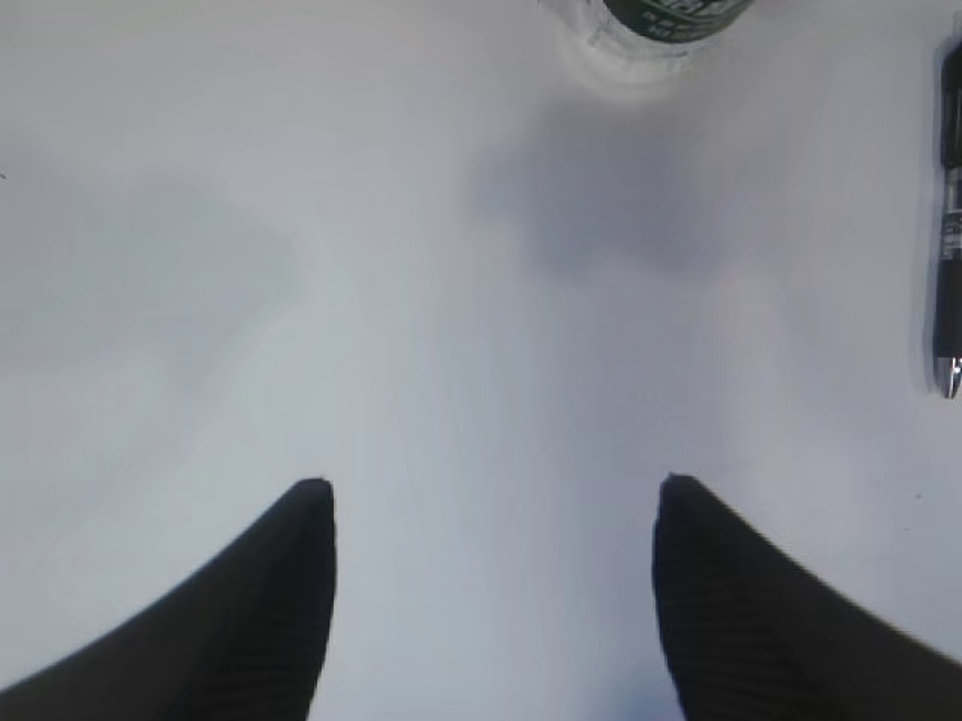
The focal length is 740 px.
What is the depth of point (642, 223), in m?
0.271
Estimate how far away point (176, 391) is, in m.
0.263
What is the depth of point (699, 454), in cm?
27.6
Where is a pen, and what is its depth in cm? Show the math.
Pixel: (947, 338)
Endpoints: (947, 56), (947, 397)
Span in the image = 397 − 56 = 341 px
True span ≈ 12.7 cm
Distance = focal length × true span / span in the image = 740 × 12.7 / 341 = 27.6 cm
